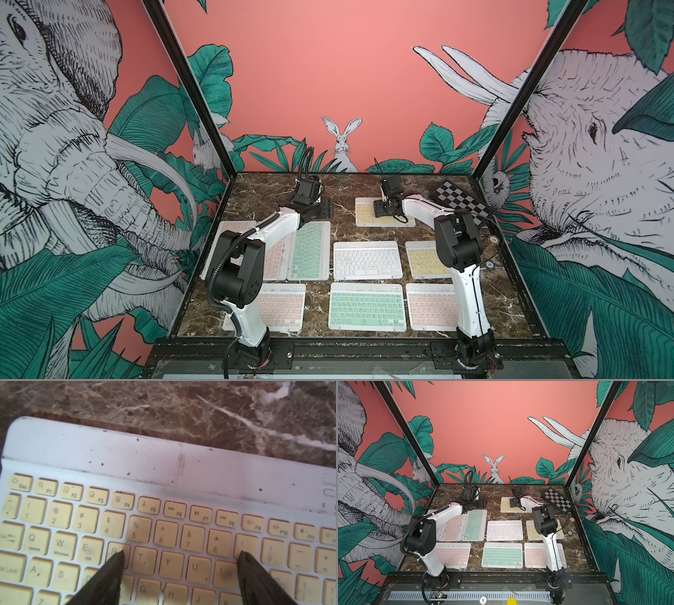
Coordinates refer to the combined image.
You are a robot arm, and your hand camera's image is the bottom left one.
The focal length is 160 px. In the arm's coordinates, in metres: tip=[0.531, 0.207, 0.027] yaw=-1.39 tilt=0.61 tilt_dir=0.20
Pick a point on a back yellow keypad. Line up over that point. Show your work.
Back yellow keypad: at (176, 472)
Spot straight below the gripper: (180, 559)
Offset right in the picture ~ -0.003 m
Offset up in the picture ~ 0.050 m
Picture right, in the arm's axes = (cos(yaw), sin(yaw)) = (cos(-1.39), sin(-1.39)) = (0.180, -0.984)
Picture up, in the arm's axes = (-sin(yaw), cos(yaw)) = (0.984, 0.180)
Move = offset right * picture right + offset up * picture up = -0.003 * (0.180, -0.984) + 0.050 * (0.984, 0.180) = (0.049, 0.012) m
Goal = tip + move = (0.531, 0.207) + (0.049, 0.012) = (0.580, 0.219) m
Length of the move = sqrt(0.049**2 + 0.012**2) = 0.050 m
Lined up to begin with (within 0.02 m)? 0.050 >= 0.02, so no
